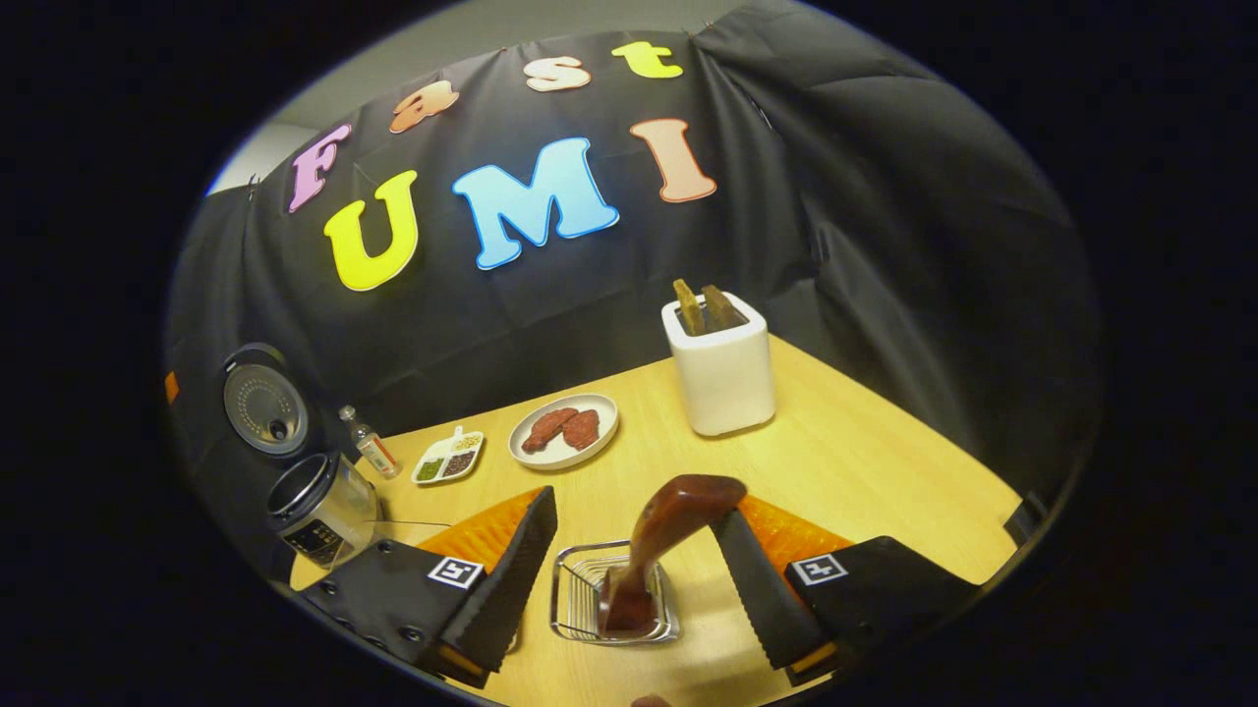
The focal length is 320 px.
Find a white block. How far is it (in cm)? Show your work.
Pixel: (720, 365)
Opposite edges: (679, 372), (768, 349)
Span in pixels = sqrt((768 - 679)^2 + (372 - 349)^2) = 92 px
Actual span: about 11.0 cm
Depth = focal length * actual span / span in pixels = 320 * 11.0 / 92 = 38.3 cm
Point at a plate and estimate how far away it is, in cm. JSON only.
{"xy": [563, 432], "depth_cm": 51.4}
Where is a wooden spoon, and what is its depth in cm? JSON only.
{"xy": [654, 550], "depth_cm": 11.8}
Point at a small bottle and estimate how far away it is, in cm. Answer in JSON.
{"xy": [371, 454], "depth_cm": 46.8}
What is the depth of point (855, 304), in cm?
68.3
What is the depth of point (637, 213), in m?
0.72
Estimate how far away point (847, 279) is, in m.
0.70
